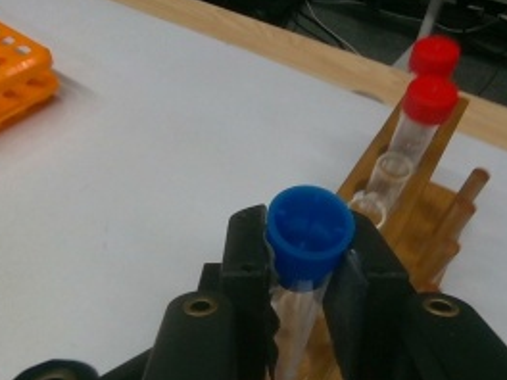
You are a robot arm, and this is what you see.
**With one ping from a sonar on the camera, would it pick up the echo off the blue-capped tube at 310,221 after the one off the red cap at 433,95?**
No.

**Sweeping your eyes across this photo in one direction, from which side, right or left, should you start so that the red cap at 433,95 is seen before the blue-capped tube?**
Right.

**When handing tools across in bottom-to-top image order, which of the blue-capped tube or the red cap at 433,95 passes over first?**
The blue-capped tube.

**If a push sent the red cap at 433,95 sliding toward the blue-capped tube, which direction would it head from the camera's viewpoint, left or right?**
Left.

